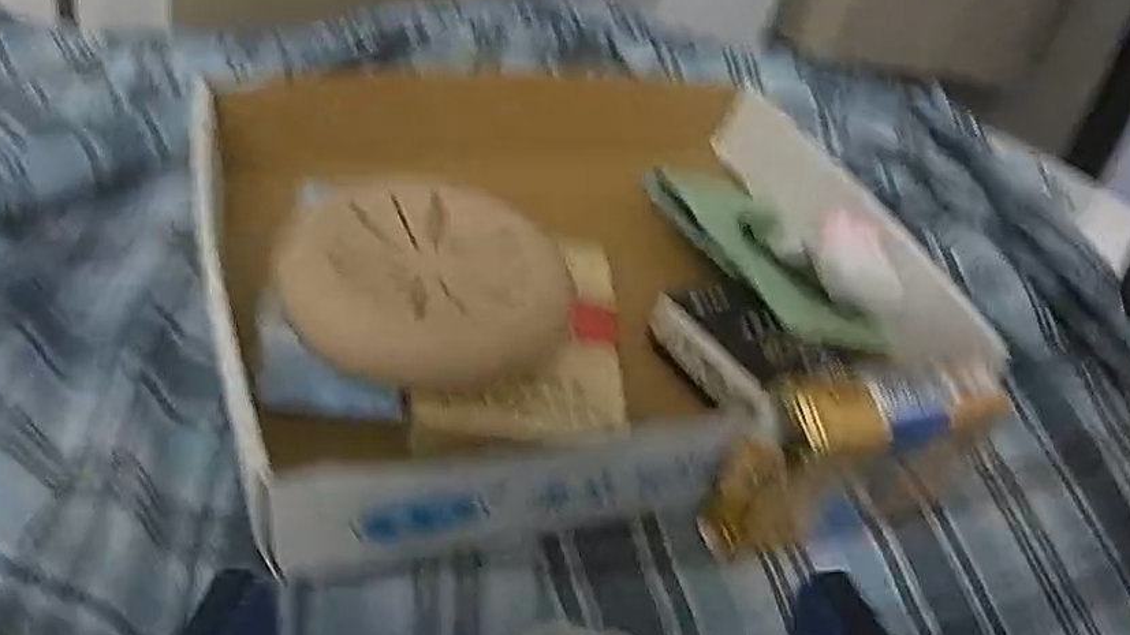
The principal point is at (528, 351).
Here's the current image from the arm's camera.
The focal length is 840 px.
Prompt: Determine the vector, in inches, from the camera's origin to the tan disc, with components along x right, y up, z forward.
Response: (-1.3, 0.8, 8.5)

